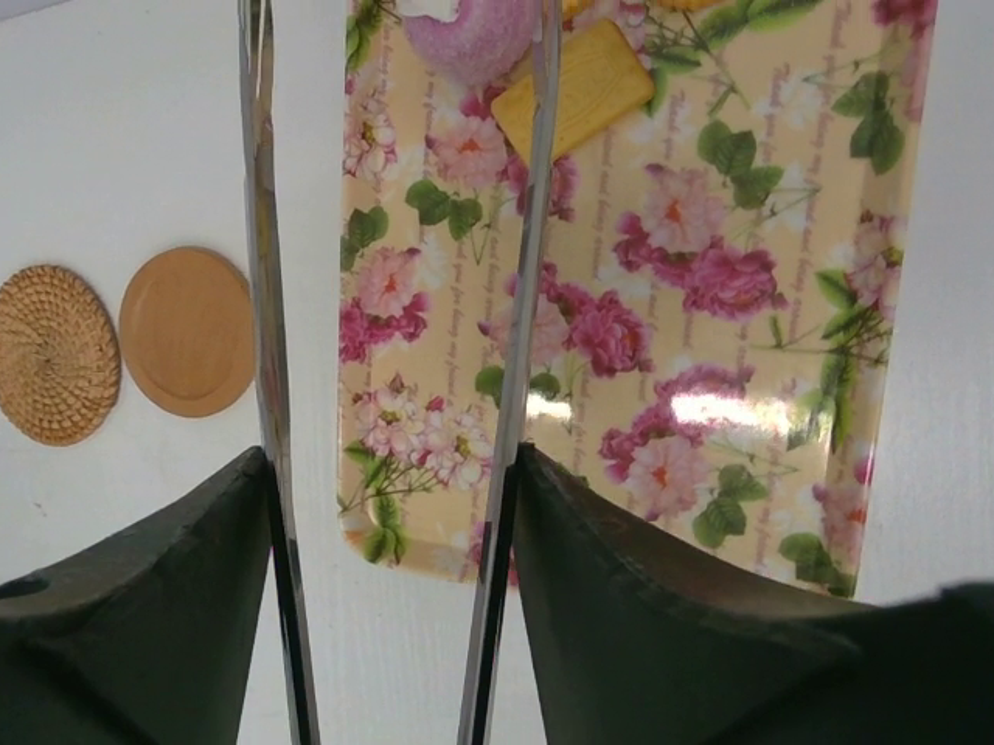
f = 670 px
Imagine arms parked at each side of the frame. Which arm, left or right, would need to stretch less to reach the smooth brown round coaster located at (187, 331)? left
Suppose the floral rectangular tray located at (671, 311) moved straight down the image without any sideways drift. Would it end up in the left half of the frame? no
